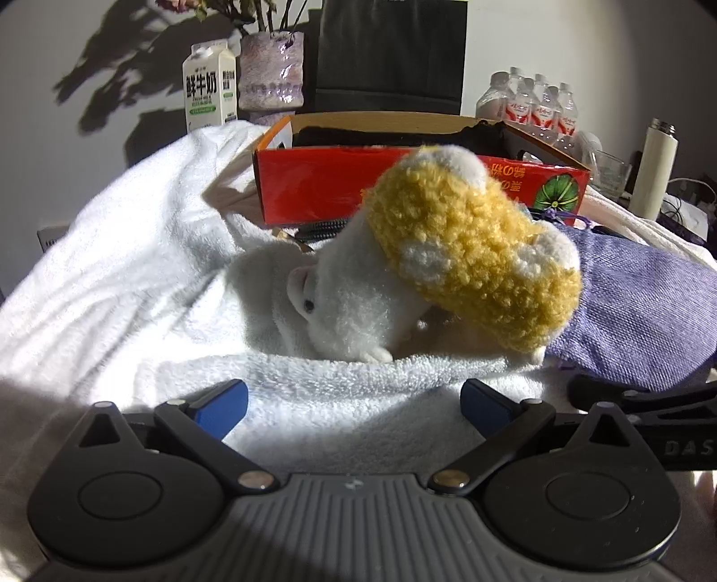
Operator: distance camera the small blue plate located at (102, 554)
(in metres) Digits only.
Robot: no small blue plate visible
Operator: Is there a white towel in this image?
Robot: yes
